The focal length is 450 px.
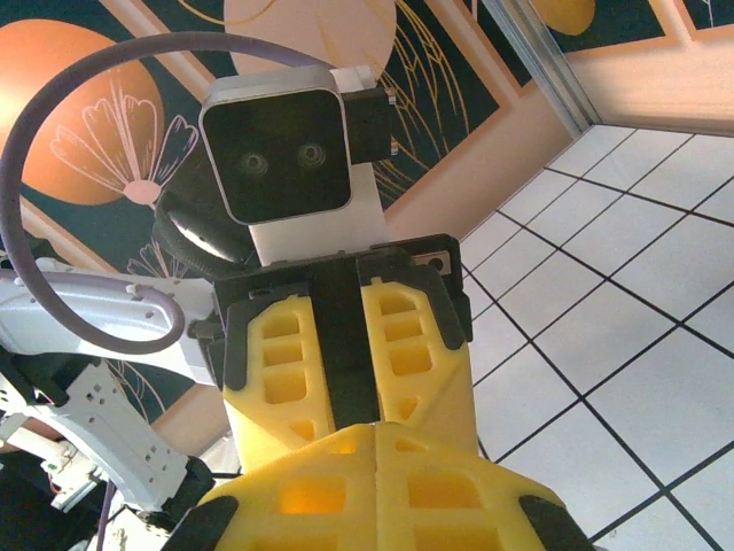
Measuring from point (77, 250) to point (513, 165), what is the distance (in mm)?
751

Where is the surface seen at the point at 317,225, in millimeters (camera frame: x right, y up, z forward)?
(-19, 21, 171)

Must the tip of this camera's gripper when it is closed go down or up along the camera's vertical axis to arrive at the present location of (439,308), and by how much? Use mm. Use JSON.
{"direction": "up", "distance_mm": 26}

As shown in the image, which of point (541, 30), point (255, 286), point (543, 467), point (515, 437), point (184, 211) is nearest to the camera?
point (255, 286)

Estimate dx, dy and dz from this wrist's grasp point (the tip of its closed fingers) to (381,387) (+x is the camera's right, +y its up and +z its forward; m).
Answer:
(0.002, 0.008, 0.018)

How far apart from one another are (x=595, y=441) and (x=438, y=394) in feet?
1.021

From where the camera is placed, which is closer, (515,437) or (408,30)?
(515,437)

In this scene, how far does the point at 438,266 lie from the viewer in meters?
0.180

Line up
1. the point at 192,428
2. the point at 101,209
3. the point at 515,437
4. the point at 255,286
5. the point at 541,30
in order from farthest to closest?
the point at 192,428
the point at 101,209
the point at 541,30
the point at 515,437
the point at 255,286

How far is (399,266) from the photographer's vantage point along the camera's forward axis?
154 millimetres

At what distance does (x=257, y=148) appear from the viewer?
0.145m

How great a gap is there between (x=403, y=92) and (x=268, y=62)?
0.694 ft

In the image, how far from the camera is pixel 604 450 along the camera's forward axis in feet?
1.127

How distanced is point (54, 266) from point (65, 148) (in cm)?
42.9

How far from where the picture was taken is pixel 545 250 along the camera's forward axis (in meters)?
0.572

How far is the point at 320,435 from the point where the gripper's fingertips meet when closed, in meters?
0.016

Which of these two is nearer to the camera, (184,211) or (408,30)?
(184,211)

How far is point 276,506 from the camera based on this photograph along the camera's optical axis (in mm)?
65

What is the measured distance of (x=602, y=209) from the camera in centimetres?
54.7

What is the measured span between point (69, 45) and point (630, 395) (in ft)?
2.679

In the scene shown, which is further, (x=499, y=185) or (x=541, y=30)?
(x=499, y=185)

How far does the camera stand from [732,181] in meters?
0.435

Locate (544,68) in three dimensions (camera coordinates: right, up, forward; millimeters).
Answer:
(278, 332, 704)

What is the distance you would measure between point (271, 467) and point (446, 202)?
29.45 inches

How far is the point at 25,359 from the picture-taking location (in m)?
0.375

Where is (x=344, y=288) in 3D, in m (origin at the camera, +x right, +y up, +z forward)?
(-0.008, -0.003, 0.163)

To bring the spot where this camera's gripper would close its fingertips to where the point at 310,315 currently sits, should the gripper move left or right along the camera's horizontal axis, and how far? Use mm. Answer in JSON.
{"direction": "left", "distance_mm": 19}
